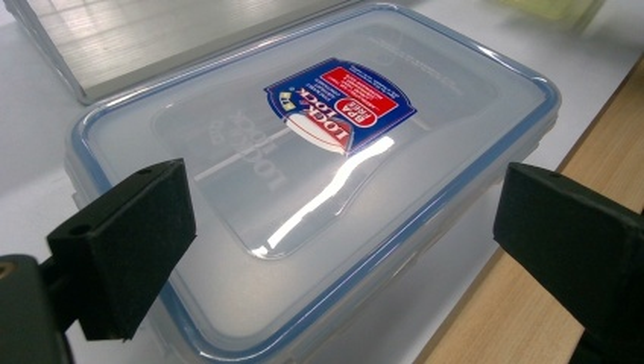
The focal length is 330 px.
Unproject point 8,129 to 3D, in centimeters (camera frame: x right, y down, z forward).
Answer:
(-20.3, -3.4, 21.2)

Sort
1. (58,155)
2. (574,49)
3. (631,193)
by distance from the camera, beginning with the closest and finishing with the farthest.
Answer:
(58,155), (631,193), (574,49)

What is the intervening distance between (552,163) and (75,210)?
0.300m

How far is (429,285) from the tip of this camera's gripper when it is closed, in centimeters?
8.6

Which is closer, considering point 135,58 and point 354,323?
point 354,323

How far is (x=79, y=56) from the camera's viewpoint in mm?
241

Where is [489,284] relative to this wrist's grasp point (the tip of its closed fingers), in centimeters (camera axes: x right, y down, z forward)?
(8.0, 5.3, 6.4)

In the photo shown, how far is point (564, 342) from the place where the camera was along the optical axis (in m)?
0.161

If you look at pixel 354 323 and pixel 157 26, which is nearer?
pixel 354 323

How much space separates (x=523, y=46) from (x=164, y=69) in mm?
328

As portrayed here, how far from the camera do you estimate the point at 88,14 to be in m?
0.279

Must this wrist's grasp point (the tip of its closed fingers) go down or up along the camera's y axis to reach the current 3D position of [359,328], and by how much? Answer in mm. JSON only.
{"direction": "down", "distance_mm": 65}

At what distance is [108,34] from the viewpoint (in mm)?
262

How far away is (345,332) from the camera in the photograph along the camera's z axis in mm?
149

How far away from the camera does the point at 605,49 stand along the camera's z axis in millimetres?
330

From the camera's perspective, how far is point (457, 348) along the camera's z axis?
0.154 metres

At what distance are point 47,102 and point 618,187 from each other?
405 millimetres

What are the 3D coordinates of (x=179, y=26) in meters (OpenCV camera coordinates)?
(-0.119, -0.131, 0.275)

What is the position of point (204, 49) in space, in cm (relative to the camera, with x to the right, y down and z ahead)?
(-9.4, -10.6, 26.1)

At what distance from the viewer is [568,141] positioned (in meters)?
0.242

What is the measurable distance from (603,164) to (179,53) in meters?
0.327

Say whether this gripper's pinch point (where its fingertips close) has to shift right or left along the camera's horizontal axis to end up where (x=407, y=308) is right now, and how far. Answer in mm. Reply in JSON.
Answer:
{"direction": "right", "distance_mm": 31}

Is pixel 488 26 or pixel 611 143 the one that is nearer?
pixel 611 143

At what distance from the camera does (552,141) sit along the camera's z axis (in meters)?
0.241

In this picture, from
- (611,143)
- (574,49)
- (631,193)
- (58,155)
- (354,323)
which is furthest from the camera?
(574,49)

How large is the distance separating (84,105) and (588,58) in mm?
440
